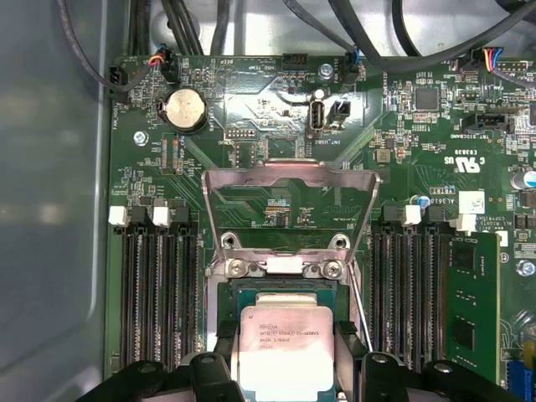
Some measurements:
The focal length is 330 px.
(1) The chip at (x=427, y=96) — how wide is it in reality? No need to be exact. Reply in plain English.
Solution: The width of the chip at (x=427, y=96) is 1 cm.
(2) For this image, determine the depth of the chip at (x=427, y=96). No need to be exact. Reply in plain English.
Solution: The scene depth at the chip at (x=427, y=96) is 17 cm.
